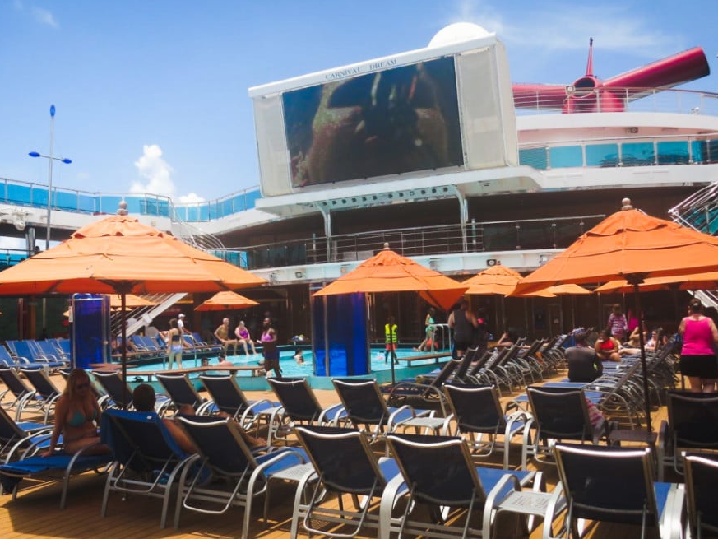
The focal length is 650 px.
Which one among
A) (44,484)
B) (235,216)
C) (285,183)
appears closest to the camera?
(44,484)

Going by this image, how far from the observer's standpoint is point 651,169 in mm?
23982

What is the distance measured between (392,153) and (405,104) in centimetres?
203

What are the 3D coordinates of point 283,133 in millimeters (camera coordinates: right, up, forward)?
(-3221, 5760, 27528)

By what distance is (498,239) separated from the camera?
21.8m

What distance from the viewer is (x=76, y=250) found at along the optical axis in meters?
5.52

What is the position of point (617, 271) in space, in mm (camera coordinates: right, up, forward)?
(1944, -18, 5059)

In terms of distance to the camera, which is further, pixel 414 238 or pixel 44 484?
pixel 414 238

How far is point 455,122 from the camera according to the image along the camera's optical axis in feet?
80.2

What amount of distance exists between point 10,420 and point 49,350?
15.7 meters

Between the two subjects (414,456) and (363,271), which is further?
(363,271)

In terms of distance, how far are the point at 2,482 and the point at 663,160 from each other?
24112 millimetres

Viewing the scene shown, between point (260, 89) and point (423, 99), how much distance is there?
7.09 m

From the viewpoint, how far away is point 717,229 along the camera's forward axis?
618 inches

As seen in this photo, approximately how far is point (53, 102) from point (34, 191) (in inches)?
234

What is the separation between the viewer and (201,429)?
4.65 m

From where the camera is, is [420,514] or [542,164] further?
[542,164]

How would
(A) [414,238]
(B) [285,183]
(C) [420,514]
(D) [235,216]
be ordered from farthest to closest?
(D) [235,216] → (B) [285,183] → (A) [414,238] → (C) [420,514]

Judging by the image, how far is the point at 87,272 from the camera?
16.3 ft

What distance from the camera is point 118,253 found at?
5.45 metres

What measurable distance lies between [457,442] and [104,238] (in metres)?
3.67

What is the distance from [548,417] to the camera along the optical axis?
5839 millimetres

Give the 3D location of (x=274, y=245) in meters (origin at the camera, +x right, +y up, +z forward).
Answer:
(-3.39, 0.95, 25.87)
